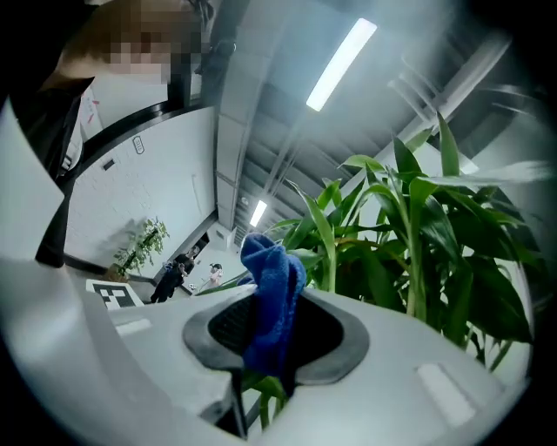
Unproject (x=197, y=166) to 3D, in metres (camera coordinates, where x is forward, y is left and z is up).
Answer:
(2.397, 1.756, 1.174)

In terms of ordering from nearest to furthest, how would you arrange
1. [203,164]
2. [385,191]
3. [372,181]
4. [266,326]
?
[266,326], [385,191], [372,181], [203,164]

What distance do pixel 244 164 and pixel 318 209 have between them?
9.135ft

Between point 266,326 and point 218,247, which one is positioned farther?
point 218,247

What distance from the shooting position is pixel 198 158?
2.306 metres

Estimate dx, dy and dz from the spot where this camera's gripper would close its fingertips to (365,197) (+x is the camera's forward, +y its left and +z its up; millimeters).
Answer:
(93, -154, 96)

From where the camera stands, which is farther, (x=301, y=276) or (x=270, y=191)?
(x=270, y=191)

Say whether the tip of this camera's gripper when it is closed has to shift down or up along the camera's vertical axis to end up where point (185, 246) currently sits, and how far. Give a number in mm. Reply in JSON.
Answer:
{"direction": "down", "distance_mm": 691}

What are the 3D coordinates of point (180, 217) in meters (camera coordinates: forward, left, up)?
(2.839, 2.495, 0.120)

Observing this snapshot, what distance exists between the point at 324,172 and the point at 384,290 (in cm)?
216.1

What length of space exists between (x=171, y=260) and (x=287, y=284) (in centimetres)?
458.7

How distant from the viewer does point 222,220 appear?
172.01 inches

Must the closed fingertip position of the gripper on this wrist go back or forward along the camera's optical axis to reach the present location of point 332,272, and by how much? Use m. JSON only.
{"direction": "forward", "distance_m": 0.064}

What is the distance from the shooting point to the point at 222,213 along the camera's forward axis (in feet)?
12.985

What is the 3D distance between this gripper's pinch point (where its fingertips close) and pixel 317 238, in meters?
0.169

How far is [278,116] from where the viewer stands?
5.314 feet

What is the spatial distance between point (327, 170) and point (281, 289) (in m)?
2.190

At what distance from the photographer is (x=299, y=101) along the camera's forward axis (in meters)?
1.359

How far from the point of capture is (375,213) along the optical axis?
897 millimetres

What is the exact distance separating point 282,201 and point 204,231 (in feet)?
9.750

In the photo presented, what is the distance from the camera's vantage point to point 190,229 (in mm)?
3566

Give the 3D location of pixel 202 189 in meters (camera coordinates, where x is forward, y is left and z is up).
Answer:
(3.057, 2.006, 0.845)

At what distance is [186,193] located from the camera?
2.596m

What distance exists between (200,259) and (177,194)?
11.818 feet

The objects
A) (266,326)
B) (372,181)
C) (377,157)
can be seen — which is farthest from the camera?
(377,157)

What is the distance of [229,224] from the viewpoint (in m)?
4.328

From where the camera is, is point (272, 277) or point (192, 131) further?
point (192, 131)
